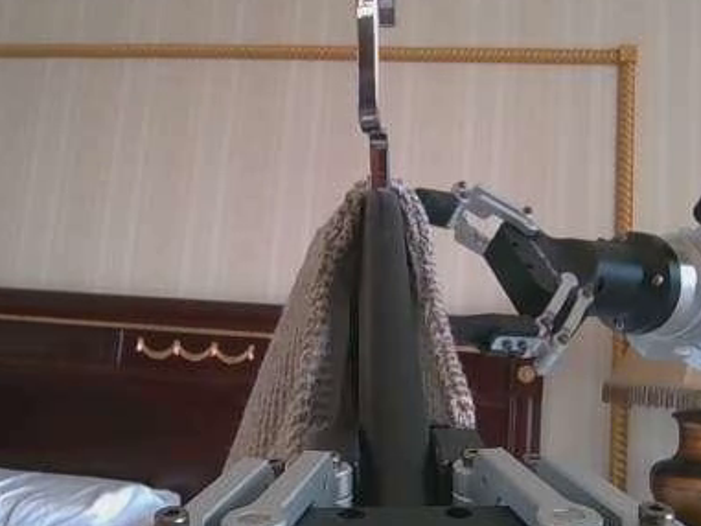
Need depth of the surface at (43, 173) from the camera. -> approximately 2.27 m
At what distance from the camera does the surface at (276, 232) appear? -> approximately 2.13 m
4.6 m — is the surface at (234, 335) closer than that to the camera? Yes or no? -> yes
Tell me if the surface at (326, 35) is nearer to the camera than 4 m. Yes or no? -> yes
